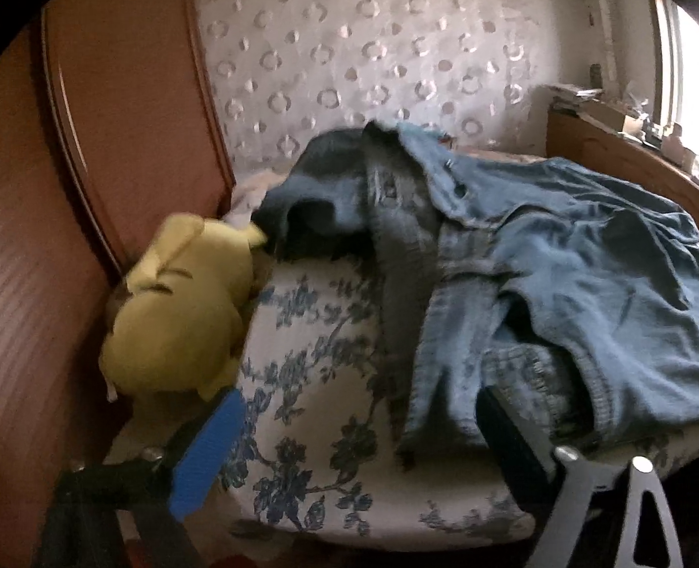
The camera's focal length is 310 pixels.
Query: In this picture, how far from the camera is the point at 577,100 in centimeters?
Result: 130.7
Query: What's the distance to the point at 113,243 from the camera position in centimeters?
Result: 49.8
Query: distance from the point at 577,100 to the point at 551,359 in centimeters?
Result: 219.5
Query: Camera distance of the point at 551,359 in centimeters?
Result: 14.9
